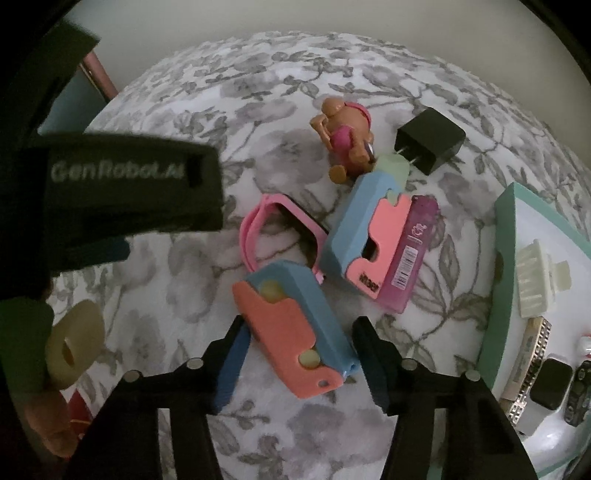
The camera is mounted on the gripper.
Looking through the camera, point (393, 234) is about 11.5 cm away.
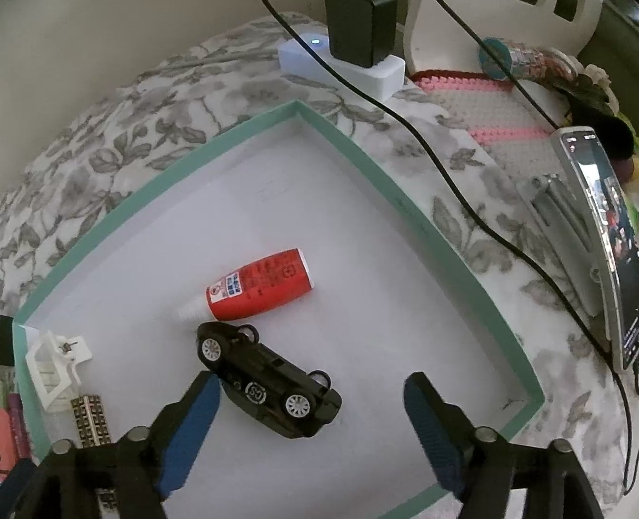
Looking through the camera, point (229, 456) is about 11.9 cm away.
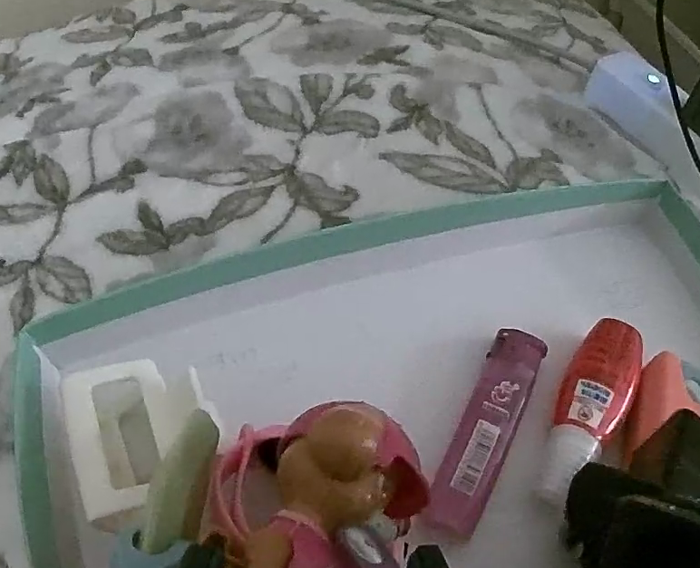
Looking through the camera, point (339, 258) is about 21.0 cm away.
